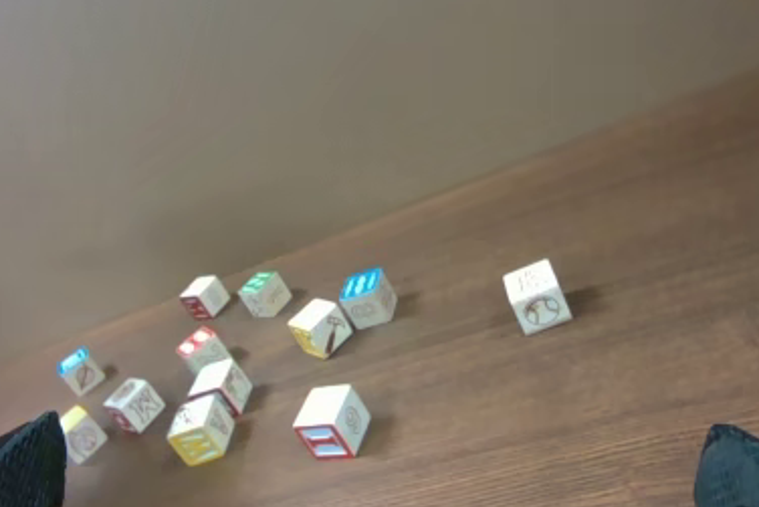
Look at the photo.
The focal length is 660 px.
If only the left half of the picture were kept, would the yellow-faced cube at pixel 200,429 be cropped out?
Answer:
no
To line the cream cube at pixel 332,425 up horizontally with the yellow-faced cube at pixel 200,429 in the image, which way should it slide, left or right?
Answer:
left
If the picture loses rows of pixels from its bottom, does the cream cube at pixel 332,425 outlast the blue-faced cube at pixel 368,297?
Answer:
no
